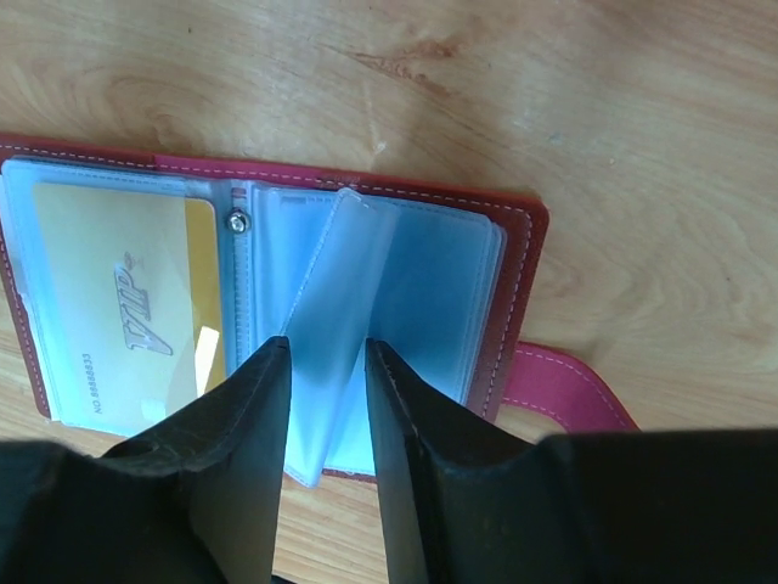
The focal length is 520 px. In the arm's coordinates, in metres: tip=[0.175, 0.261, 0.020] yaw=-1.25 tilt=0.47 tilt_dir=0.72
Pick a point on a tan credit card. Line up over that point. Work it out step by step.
Tan credit card: pixel (129, 242)
Spot straight below the gripper: (313, 352)
Error right in the image: about -0.051 m
Error up in the image: about 0.032 m
Image right, in the arm's axes = (cos(yaw), sin(yaw)) = (cos(-1.25), sin(-1.25)) = (0.315, -0.949)
Image up, in the arm's axes = (-sin(yaw), cos(yaw)) = (0.949, 0.315)
Move = error right * image right + error up * image up = -0.051 * (0.315, -0.949) + 0.032 * (0.949, 0.315) = (0.014, 0.058) m
New position = tip + move = (0.175, 0.261) + (0.014, 0.058) = (0.189, 0.319) m
Length of the move = sqrt(0.014^2 + 0.058^2) = 0.060 m
Lined up before moving (within 0.02 m)? 0.060 >= 0.02, so no
